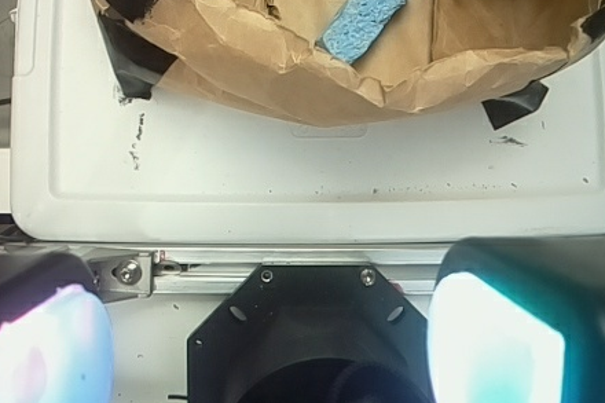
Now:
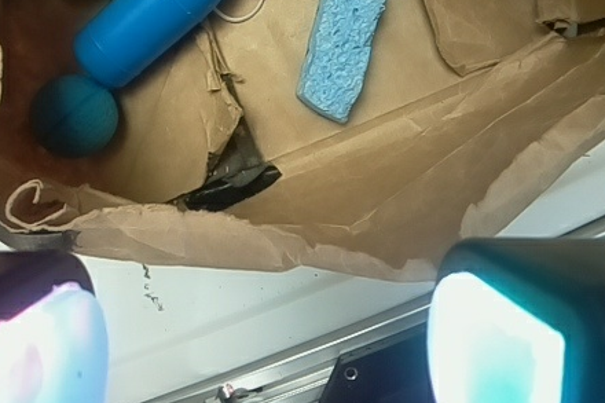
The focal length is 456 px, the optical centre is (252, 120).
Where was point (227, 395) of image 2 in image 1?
[157, 260]
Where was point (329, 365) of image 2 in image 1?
[251, 266]
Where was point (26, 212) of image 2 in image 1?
out of view
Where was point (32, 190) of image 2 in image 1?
out of view
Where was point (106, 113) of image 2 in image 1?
out of view
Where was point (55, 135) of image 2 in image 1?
out of view
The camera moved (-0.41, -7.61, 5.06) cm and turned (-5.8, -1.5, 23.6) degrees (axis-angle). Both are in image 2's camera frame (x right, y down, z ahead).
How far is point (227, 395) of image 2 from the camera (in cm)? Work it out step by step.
In image 1: (157, 260)
Lens distortion: too large to triangulate
Depth: about 24.3 cm
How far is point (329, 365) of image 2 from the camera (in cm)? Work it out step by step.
In image 1: (251, 266)
Lens distortion: small
Corrected for the turn = (251, 266) rotated by (5.8, 1.5, -23.6) degrees = (310, 204)
Shift in y = 204 - 365 = -161 px
Pixels from centre = 204 - 120 = 84 px
Depth = (focal length * move down - pixels from centre * move ahead) / shift = (456 * (-7.61) - 84 * 5.06) / (-161) = (-3470.16 - 425.04) / (-161) = -3895.2 / (-161) = 24.2 cm
